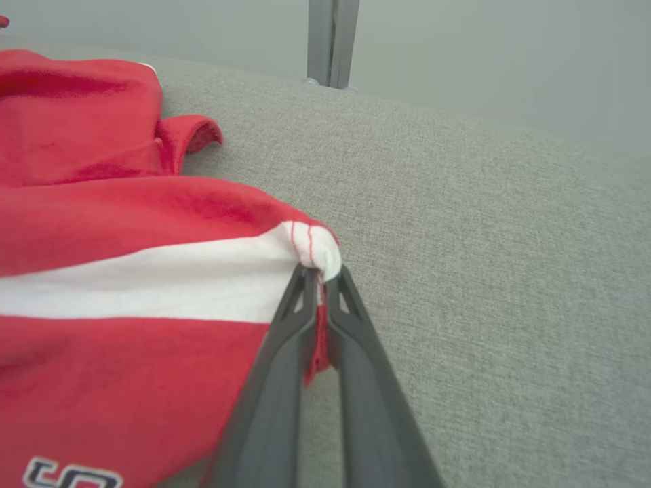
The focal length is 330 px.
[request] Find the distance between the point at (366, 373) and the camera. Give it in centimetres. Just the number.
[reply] 6.6
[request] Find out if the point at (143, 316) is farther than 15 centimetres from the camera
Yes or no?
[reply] No
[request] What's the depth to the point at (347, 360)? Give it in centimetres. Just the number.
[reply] 7.0
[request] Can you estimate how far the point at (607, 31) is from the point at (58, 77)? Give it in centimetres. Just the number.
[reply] 62.0
